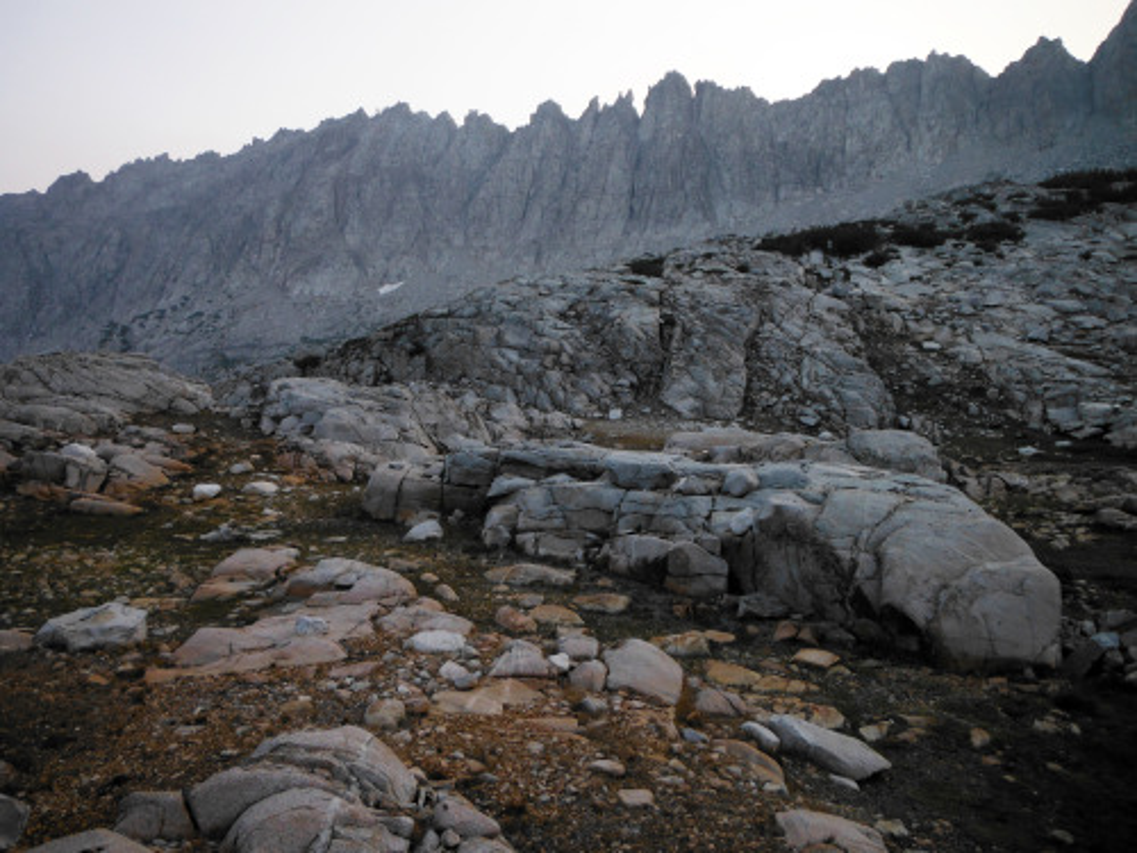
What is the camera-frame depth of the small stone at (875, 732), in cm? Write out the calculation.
Edge pixels: (858, 732), (893, 724)
Actual span parallel to the image plane ~ 34.4 cm
Span in the image = sqrt((893 - 858)**2 + (732 - 724)**2) = 36 px
Focal length ~ 560 px
Distance = focal length * actual span / span in the image = 560 * 34.4 / 36 = 535.1 cm
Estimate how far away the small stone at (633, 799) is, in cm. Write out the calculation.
Edge pixels: (618, 798), (654, 798)
Actual span parallel to the image plane ~ 26.0 cm
Span in the image = 654 - 618 = 36 px
Distance = focal length * actual span / span in the image = 560 * 26.0 / 36 = 404.4 cm
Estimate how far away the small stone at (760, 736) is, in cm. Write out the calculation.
Edge pixels: (743, 721), (779, 751)
Actual span parallel to the image plane ~ 41.0 cm
Span in the image = sqrt((779 - 743)**2 + (751 - 721)**2) = 47 px
Distance = focal length * actual span / span in the image = 560 * 41.0 / 47 = 488.5 cm
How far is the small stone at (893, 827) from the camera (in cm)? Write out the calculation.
Edge pixels: (874, 827), (908, 829)
Actual span parallel to the image plane ~ 24.7 cm
Span in the image = sqrt((908 - 874)**2 + (829 - 827)**2) = 34 px
Distance = focal length * actual span / span in the image = 560 * 24.7 / 34 = 406.8 cm
